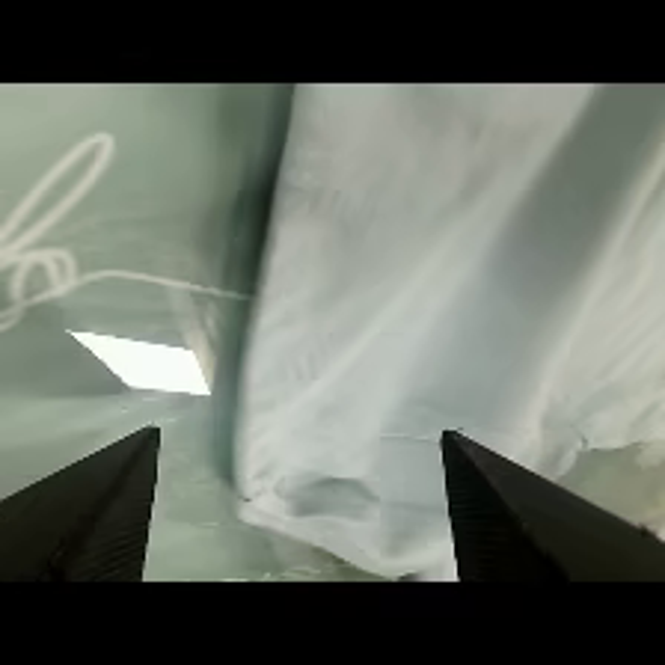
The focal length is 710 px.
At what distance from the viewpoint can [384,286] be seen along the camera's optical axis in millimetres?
214

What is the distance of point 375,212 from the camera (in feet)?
0.635

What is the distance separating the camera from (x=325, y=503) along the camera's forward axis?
27.0 cm

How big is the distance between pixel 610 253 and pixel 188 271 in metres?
0.183

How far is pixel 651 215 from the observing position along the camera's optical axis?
0.279 meters

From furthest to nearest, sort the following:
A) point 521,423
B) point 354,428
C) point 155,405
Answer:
point 521,423 > point 354,428 > point 155,405

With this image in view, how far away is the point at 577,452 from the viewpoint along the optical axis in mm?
389

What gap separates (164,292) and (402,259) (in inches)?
2.99

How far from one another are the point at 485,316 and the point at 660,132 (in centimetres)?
8.7

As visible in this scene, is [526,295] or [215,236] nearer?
[215,236]

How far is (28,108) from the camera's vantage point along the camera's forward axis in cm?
12.8

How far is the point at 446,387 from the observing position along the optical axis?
0.269m

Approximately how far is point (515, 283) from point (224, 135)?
0.137 metres

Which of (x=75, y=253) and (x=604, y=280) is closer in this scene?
(x=75, y=253)

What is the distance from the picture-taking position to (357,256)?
0.655ft

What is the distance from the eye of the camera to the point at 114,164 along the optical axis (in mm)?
144

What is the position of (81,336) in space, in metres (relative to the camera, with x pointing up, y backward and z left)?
(0.002, -0.165, 0.053)

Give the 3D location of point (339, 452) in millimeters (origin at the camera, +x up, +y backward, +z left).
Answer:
(-39, -254, -11)

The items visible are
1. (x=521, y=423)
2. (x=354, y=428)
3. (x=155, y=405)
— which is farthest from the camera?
(x=521, y=423)

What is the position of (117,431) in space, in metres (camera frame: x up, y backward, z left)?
(-0.023, -0.188, 0.051)

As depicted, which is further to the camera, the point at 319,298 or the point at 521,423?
the point at 521,423

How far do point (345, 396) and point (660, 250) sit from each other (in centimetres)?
16.2
